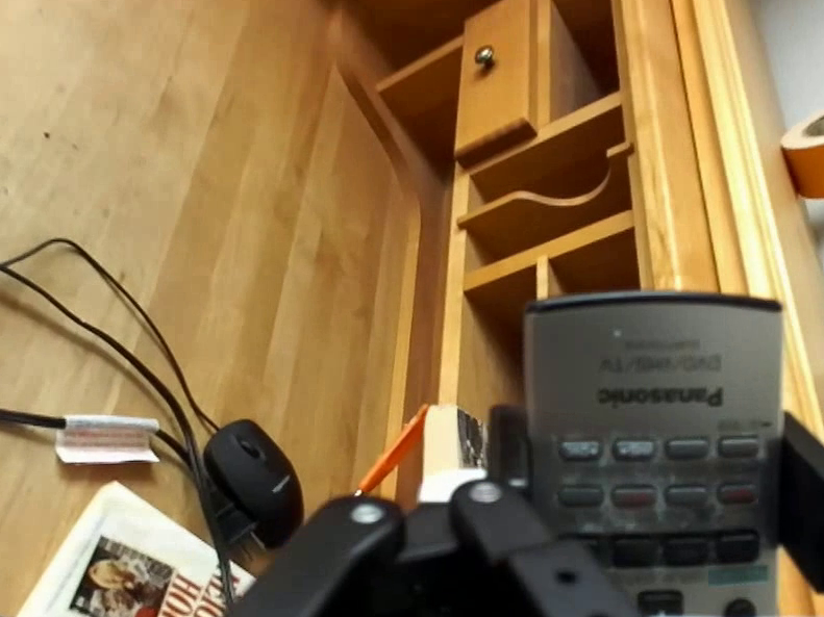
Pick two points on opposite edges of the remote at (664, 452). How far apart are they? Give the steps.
Physical span ≈ 4.7 cm
Endpoints: (529, 449), (776, 456)
Apparent span = sqrt((776 - 529)^2 + (456 - 449)^2) = 247 px
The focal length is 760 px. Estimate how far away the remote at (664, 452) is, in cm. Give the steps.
Depth = focal length * physical span / apparent span = 760 * 4.7 / 247 = 14.5 cm
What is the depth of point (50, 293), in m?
0.507
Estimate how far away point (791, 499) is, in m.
0.145
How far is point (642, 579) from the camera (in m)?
0.147
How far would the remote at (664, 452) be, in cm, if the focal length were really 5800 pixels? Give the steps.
Depth = focal length * physical span / apparent span = 5800 * 4.7 / 247 = 110.4 cm
